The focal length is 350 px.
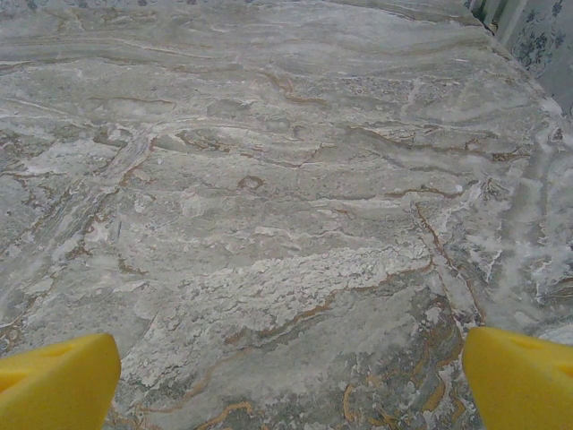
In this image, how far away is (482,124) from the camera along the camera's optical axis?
246 mm

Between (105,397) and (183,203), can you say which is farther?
(183,203)

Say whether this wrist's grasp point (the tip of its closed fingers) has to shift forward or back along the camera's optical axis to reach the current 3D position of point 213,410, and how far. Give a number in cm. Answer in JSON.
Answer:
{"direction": "forward", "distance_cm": 4.1}

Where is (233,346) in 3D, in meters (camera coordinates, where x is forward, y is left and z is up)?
(0.150, 0.023, -0.056)

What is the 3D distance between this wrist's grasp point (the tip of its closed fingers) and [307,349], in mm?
61

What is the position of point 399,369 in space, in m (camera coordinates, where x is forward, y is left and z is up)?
(0.144, -0.046, -0.064)

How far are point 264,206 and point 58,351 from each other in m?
0.130

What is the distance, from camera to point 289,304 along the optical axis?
6.38 inches

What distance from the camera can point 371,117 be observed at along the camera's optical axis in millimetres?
250

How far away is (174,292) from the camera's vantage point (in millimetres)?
165

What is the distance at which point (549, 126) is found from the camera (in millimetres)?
246

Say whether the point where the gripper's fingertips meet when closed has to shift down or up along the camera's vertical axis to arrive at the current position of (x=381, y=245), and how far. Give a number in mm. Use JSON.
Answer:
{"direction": "up", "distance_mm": 20}

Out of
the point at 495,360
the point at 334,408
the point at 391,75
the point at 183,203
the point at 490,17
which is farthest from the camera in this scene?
the point at 490,17

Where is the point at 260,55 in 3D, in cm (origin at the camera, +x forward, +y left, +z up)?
(30.3, 2.4, 13.9)

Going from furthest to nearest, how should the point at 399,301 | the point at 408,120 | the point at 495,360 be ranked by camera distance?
the point at 408,120 → the point at 399,301 → the point at 495,360

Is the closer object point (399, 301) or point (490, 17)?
point (399, 301)

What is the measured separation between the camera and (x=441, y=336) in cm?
15.3

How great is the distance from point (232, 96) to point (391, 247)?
0.166 m

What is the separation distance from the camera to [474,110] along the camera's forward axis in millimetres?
256

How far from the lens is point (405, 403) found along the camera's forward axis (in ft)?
0.448

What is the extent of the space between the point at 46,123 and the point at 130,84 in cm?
6.7

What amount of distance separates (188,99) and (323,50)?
0.131 m

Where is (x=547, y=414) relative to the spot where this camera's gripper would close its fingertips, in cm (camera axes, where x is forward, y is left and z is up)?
(-2.7, -4.8, -0.2)

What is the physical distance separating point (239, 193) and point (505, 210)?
0.153m

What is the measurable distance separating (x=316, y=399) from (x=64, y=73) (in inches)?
12.10

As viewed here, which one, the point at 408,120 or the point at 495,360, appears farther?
the point at 408,120

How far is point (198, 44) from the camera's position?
0.316 metres
